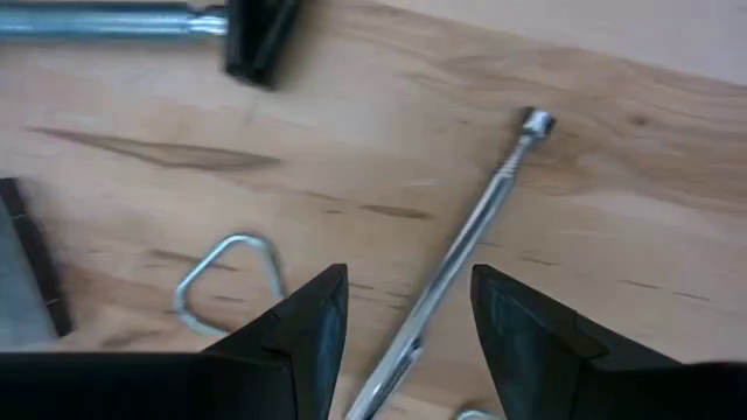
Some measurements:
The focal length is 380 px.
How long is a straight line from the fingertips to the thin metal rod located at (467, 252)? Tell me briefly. Something like 0.032 m.
